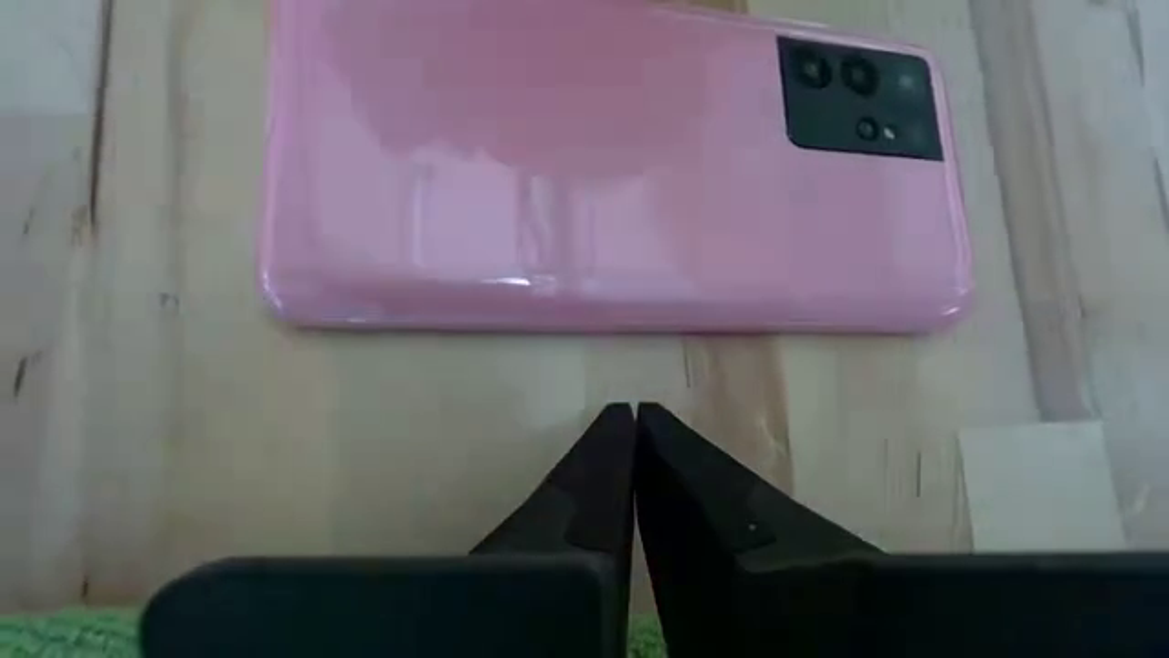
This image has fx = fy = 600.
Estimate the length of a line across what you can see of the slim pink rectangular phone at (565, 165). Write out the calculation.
True span: about 14.9 cm
Endpoints: (267, 164), (956, 167)
Span in the image = sqrt((956 - 267)^2 + (167 - 164)^2) = 689 px
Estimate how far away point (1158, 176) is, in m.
0.165
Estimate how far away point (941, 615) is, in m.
0.035
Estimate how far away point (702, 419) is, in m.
0.123
